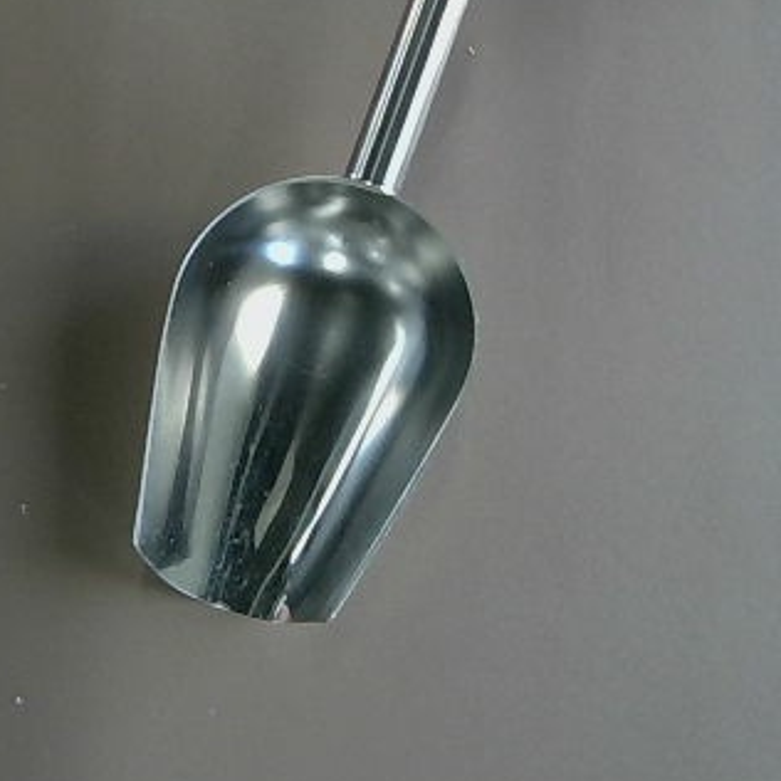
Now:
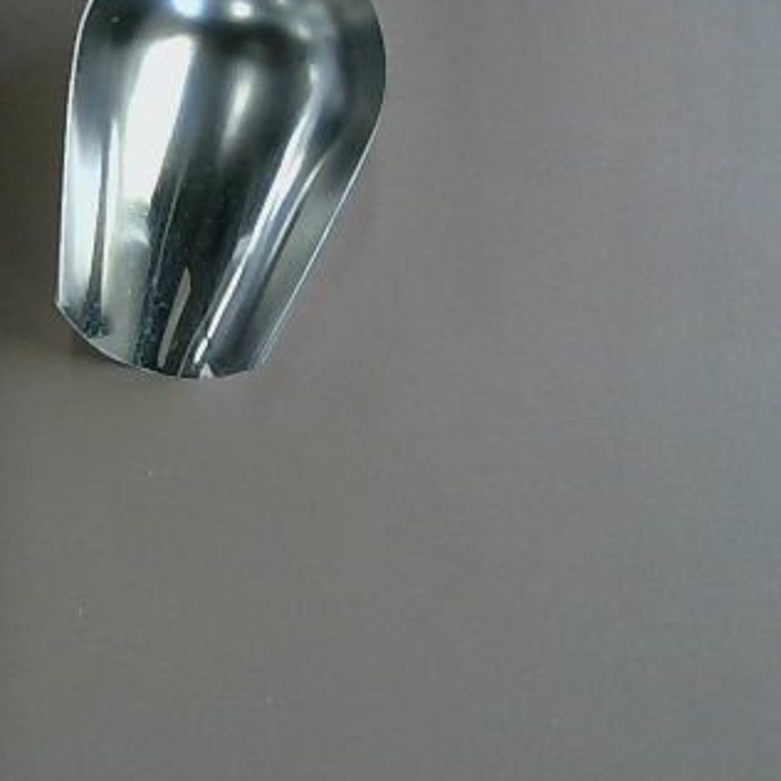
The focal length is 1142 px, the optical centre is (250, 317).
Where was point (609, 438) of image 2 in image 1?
[683, 710]
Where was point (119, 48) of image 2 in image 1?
[214, 291]
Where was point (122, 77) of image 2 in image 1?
[214, 319]
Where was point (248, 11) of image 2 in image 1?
[342, 263]
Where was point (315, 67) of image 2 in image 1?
[403, 324]
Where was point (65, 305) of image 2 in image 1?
[141, 538]
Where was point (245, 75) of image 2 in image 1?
[336, 324]
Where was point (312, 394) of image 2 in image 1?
[381, 641]
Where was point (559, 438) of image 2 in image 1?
[632, 706]
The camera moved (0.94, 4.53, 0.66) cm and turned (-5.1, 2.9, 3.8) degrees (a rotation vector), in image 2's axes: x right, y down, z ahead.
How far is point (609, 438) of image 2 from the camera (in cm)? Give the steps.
Same point in image 1: (683, 710)
Lens distortion: small
Without the rotation = (683, 710) rotated by (5.1, -2.9, -3.8) degrees = (629, 567)
Shift in y = 567 - 438 = 129 px
Pixels from centre = 567 - 317 = 250 px
Depth = (focal length * move down - pixels from centre * move ahead) / shift = (1142 * 4.53 - 250 * 0.66) / 129 = (5173.26 - 165) / 129 = 5008.26 / 129 = 38.8 cm
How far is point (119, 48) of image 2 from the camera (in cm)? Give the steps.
Same point in image 1: (214, 291)
Lens distortion: small
Without the rotation = (214, 291) rotated by (5.1, -2.9, -3.8) degrees = (151, 193)
Shift in y = 193 - 48 = 145 px
Pixels from centre = 193 - 317 = -124 px
Depth = (focal length * move down - pixels from centre * move ahead) / shift = (1142 * 4.53 - (-124) * 0.66) / 145 = (5173.26 - (-81.84)) / 145 = 5255.1 / 145 = 36.2 cm
